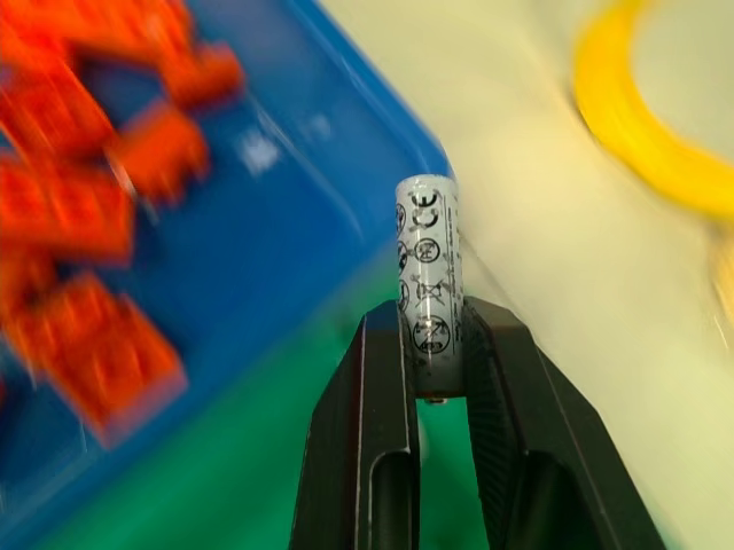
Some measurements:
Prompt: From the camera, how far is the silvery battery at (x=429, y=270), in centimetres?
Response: Roughly 9.3 centimetres from the viewpoint.

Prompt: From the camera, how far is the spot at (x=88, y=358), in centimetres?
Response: Roughly 14.3 centimetres from the viewpoint.

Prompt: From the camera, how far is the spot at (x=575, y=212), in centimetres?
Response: Roughly 23.5 centimetres from the viewpoint.

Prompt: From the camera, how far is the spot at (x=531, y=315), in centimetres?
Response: Roughly 20.8 centimetres from the viewpoint.

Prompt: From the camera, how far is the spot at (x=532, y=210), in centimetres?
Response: Roughly 22.5 centimetres from the viewpoint.

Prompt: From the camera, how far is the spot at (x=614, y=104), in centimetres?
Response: Roughly 23.3 centimetres from the viewpoint.

